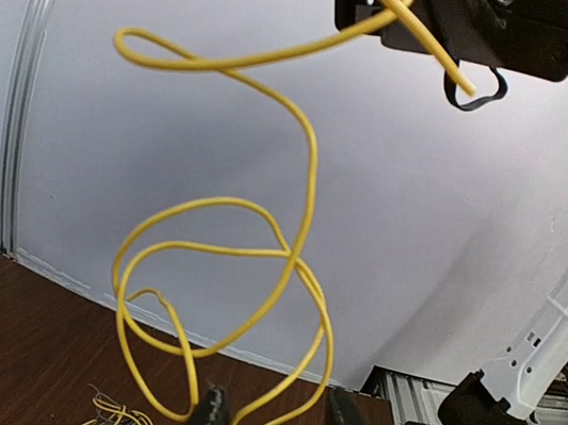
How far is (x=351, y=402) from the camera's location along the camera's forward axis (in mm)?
82

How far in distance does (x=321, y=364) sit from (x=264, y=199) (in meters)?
0.269

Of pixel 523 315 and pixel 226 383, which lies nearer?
pixel 226 383

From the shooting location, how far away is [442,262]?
1.561 ft

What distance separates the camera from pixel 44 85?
486mm

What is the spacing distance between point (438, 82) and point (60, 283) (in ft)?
2.082

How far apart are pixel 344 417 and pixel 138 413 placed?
349mm

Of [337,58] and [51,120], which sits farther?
[51,120]

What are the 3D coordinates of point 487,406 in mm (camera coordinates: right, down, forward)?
(197, 185, 273)

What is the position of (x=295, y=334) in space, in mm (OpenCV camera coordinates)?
(18, 185, 523)

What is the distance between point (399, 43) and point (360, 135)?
1.155 ft

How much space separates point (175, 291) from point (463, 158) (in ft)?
1.511

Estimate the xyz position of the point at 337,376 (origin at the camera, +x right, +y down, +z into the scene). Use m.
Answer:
(0.088, 0.265, 0.537)

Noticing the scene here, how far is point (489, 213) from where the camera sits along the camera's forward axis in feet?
1.482

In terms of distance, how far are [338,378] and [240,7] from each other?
57.6 centimetres

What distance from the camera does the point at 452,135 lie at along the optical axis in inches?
17.11

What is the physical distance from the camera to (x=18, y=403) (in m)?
0.267

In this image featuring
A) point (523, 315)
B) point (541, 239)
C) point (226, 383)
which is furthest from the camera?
point (523, 315)

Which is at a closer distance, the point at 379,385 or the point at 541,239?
the point at 541,239

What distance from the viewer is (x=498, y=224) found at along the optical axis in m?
0.454

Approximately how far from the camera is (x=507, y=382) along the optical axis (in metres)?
0.266

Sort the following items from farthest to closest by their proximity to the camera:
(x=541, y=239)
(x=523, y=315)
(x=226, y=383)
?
(x=523, y=315) → (x=541, y=239) → (x=226, y=383)

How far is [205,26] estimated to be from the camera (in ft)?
1.446
